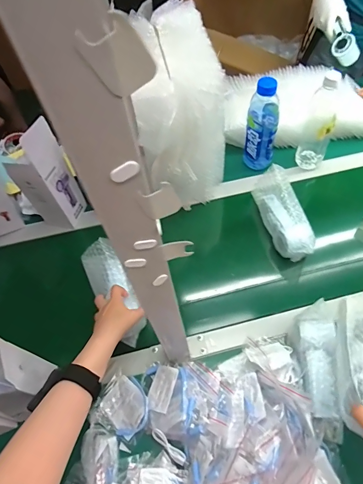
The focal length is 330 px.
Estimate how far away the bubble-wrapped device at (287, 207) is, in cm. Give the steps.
Opposite edges: (264, 172), (304, 257)
Physical size ≈ 19.8 cm
Size in pixels = √((304 − 264)² + (257 − 172)²) = 94 px
Depth = focal length × physical size / size in pixels = 330 × 19.8 / 94 = 69.5 cm
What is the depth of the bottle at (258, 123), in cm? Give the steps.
Opposite edges: (267, 75), (257, 170)
Physical size ≈ 21.5 cm
Size in pixels = √((267 − 257)² + (170 − 75)²) = 96 px
Depth = focal length × physical size / size in pixels = 330 × 21.5 / 96 = 73.9 cm
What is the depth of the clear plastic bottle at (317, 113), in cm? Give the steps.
Opposite edges: (336, 70), (305, 170)
Physical size ≈ 23.5 cm
Size in pixels = √((336 − 305)² + (170 − 70)²) = 105 px
Depth = focal length × physical size / size in pixels = 330 × 23.5 / 105 = 73.9 cm
